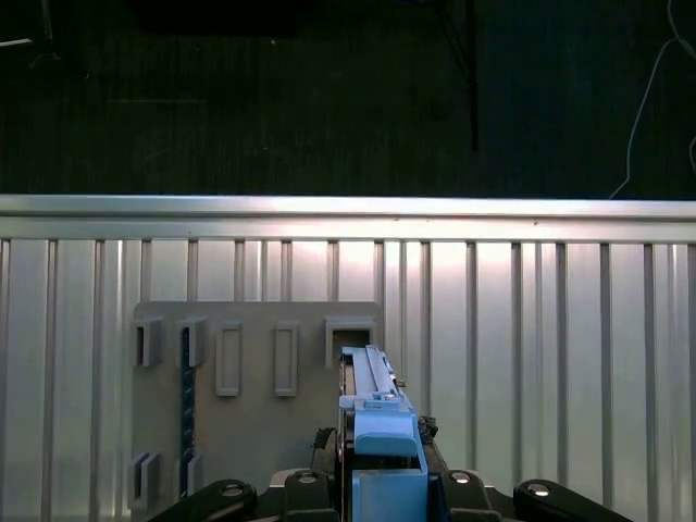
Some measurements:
Seen from the camera, of the spot at (x=424, y=350) and the spot at (x=387, y=449) the further one is the spot at (x=424, y=350).
In camera coordinates, the spot at (x=675, y=373) has a depth of 37.4 centimeters.
The direct distance between the spot at (x=661, y=311) and the spot at (x=424, y=350) works out to 21.4 centimeters.
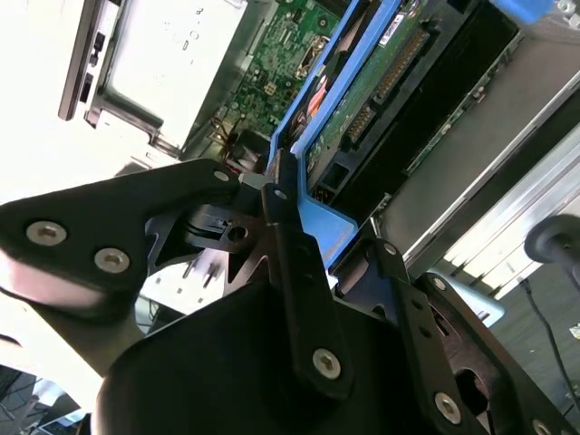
Seen from the camera, of the spot at (x=471, y=155) and the spot at (x=365, y=134) the further one is the spot at (x=471, y=155).
In camera coordinates, the spot at (x=559, y=390) has a depth of 196.2 centimeters.
The direct distance between the spot at (x=180, y=208) and the spot at (x=157, y=42) works out to 23.5 centimeters.
